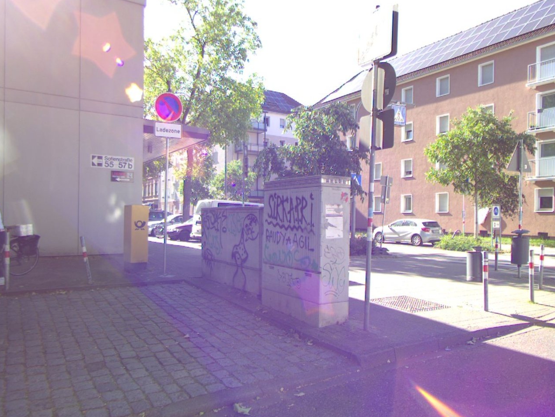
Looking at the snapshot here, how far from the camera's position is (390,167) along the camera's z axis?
36.5m

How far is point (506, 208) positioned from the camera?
24899mm

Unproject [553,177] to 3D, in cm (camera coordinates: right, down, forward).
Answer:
(1635, -174, 2607)

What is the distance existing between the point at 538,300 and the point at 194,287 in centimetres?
598

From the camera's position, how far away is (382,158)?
3729 centimetres

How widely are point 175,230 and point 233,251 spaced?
15.1 meters

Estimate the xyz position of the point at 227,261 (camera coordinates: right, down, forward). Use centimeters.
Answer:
(-93, 94, 787)

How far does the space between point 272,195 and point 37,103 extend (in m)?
7.55

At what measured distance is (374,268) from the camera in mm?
10649

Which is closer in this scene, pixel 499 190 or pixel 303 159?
pixel 303 159

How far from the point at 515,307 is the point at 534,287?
226 centimetres

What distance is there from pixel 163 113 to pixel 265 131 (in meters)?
49.8

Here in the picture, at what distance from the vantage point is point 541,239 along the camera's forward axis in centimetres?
2417

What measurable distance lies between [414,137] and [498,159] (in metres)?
14.0

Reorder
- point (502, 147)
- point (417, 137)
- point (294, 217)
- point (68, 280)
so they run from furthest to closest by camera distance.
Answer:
point (417, 137), point (502, 147), point (68, 280), point (294, 217)

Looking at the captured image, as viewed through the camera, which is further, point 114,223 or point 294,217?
point 114,223

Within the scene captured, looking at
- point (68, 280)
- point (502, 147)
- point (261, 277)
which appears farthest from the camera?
point (502, 147)

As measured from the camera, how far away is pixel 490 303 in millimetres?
7022

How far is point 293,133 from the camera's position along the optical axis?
561 inches

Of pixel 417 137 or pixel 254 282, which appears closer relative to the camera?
pixel 254 282

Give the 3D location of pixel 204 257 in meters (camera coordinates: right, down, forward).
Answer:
(-1.51, 0.96, 8.82)

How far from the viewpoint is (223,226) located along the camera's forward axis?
7.89 meters

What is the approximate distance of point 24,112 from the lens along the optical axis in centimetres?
1033
